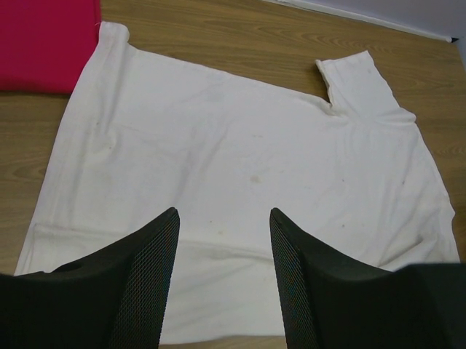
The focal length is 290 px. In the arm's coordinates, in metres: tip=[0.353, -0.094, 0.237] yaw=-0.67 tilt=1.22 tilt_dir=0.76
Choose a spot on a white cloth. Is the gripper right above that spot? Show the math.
White cloth: at (161, 132)
Spot straight below the gripper: (163, 247)
Error right in the image: about -0.016 m
Error up in the image: about 0.148 m
Image right, in the arm's axes = (cos(yaw), sin(yaw)) = (cos(-0.67), sin(-0.67)) = (0.784, -0.621)
Image up, in the arm's axes = (-sin(yaw), cos(yaw)) = (0.621, 0.784)
Move = error right * image right + error up * image up = -0.016 * (0.784, -0.621) + 0.148 * (0.621, 0.784) = (0.079, 0.126) m
Goal = tip + move = (0.353, -0.094) + (0.079, 0.126) = (0.432, 0.032) m
Length of the move = sqrt(0.079^2 + 0.126^2) = 0.149 m
Lined up (within 0.02 m)? 0.149 >= 0.02, so no
